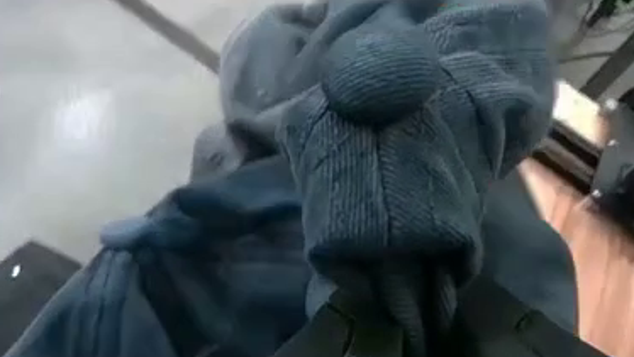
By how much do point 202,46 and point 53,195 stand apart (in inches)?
27.04

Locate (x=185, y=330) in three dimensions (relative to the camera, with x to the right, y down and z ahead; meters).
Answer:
(-0.056, 0.065, 0.239)

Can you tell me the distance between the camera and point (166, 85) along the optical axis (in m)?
1.659

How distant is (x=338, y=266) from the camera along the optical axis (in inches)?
3.27

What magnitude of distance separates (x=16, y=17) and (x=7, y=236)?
2.373ft

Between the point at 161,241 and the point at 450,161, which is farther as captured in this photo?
the point at 161,241

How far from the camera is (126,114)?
61.33 inches

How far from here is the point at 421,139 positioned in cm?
9.0

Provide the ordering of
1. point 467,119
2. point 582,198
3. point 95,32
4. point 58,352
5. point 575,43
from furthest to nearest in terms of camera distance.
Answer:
point 575,43 > point 95,32 > point 582,198 > point 58,352 > point 467,119

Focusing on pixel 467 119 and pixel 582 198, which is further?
pixel 582 198

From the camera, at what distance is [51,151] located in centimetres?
143.2

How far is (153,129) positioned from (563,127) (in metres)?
1.157

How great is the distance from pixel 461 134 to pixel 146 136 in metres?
1.521

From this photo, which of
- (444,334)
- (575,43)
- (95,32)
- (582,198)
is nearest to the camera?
(444,334)

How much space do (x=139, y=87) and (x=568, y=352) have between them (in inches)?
66.12

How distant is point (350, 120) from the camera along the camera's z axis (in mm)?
91

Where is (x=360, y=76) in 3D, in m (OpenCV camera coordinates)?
(0.007, -0.017, 0.089)

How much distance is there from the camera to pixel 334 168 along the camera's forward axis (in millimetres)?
88

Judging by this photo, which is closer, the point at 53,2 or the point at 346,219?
the point at 346,219

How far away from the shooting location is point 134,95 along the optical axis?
1604 mm

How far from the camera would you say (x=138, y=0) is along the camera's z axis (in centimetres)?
182.8

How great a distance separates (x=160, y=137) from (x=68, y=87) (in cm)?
28.9

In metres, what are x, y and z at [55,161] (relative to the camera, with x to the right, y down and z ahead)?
(-0.649, -0.043, 1.416)
